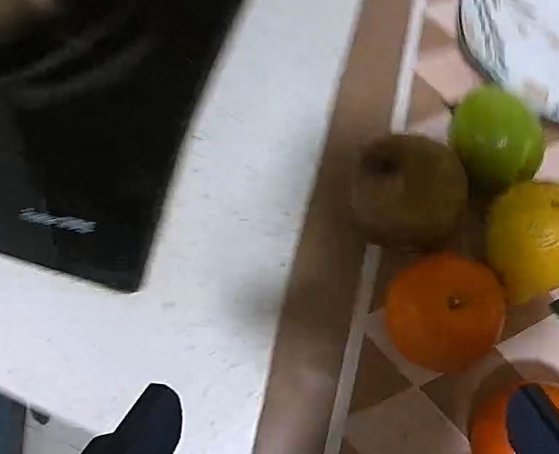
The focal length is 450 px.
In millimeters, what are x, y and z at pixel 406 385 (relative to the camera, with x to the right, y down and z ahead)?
(63, 80, 210)

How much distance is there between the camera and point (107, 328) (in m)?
0.249

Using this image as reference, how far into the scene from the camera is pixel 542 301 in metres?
0.209

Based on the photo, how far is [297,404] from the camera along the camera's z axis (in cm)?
21.7

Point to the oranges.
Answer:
(445, 312)

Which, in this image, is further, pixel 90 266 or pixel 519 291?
pixel 90 266

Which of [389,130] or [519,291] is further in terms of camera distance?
[389,130]

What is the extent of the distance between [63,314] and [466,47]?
0.315m

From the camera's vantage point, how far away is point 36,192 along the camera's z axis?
11.18 inches

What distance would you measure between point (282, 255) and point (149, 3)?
9.51 inches

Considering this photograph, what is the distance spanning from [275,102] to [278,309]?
129 mm

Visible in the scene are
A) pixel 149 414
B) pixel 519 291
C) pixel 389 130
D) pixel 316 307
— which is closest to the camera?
pixel 149 414

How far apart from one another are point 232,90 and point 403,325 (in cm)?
18.6

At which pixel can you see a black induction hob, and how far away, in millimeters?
(61,147), 291 millimeters

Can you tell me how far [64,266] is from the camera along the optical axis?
0.860 feet

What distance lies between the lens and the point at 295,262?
0.788ft

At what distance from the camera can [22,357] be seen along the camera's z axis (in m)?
0.255

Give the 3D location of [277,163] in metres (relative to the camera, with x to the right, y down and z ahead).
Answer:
(-0.002, -0.037, 0.261)

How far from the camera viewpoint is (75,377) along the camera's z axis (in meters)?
0.244
